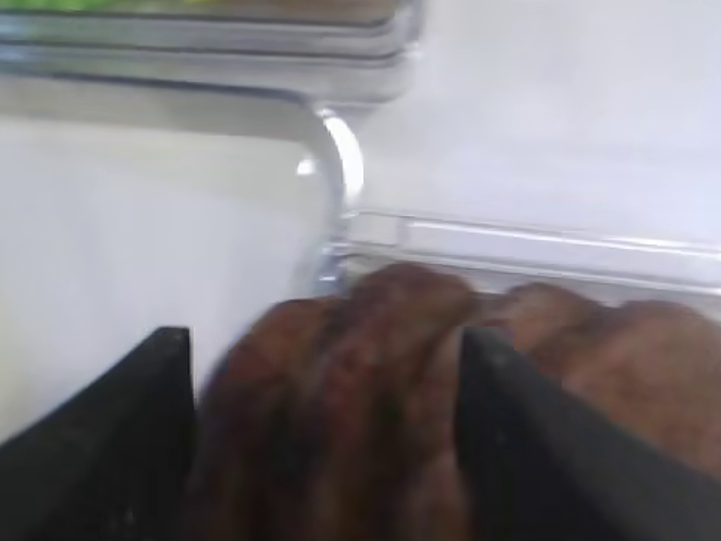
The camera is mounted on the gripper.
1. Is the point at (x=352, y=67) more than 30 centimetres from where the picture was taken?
No
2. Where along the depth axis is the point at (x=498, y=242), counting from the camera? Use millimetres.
233 millimetres
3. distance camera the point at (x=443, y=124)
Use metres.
0.239 metres
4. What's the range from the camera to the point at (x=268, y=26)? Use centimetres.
21.2 centimetres
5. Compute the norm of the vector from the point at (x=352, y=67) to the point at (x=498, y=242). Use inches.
2.8 inches
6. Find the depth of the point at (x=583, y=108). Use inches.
9.2 inches
